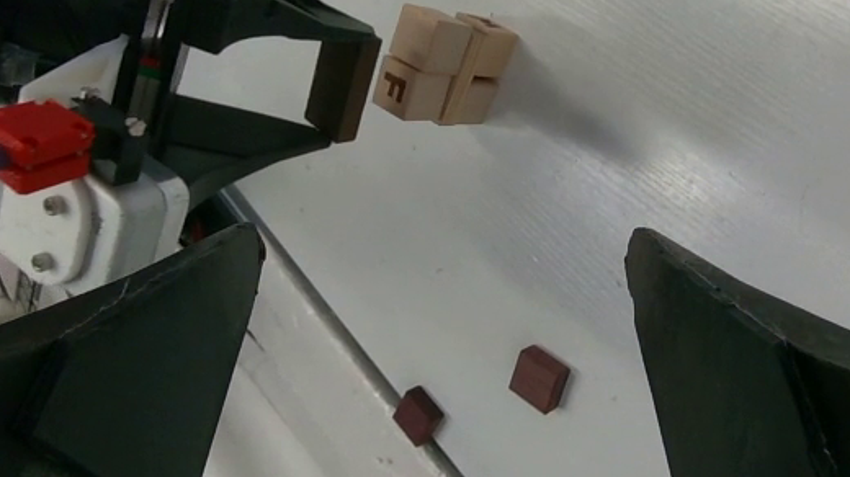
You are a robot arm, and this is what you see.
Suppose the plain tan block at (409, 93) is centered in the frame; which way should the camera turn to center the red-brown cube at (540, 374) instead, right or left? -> right
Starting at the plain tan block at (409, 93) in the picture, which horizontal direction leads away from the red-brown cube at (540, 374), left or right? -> left
